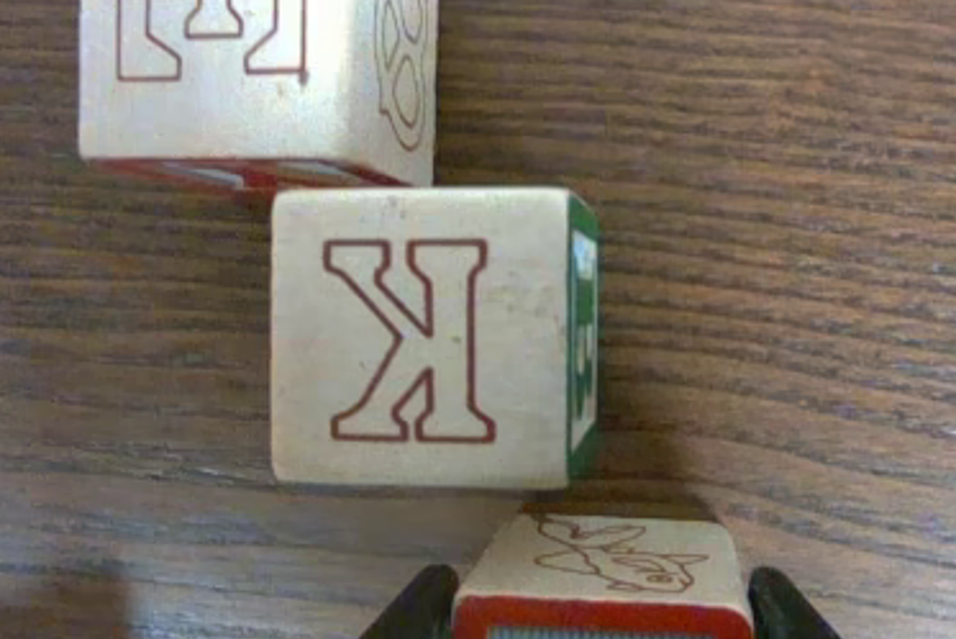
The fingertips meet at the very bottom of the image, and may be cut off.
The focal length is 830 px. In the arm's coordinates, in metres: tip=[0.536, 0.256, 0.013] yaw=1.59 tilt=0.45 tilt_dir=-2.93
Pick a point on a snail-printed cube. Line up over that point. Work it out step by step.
Snail-printed cube: at (601, 617)
Where the gripper would land: (595, 611)
Gap right in the image ≈ 0.002 m
Gap up in the image ≈ 0.005 m
Image right, in the arm's axes = (cos(yaw), sin(yaw)) = (cos(1.59), sin(1.59)) = (-0.019, 1.000)
Image up, in the arm's axes = (-sin(yaw), cos(yaw)) = (-1.000, -0.019)
Move = gap right × image right + gap up × image up = 0.002 × (-0.019, 1.000) + 0.005 × (-1.000, -0.019) = (-0.005, 0.002) m
Target = tip + move = (0.536, 0.256) + (-0.005, 0.002) = (0.531, 0.258) m
Distance to move = √((-0.005)² + 0.002²) = 0.005 m
Lined up already (within 0.02 m)? 0.005 < 0.02, so yes
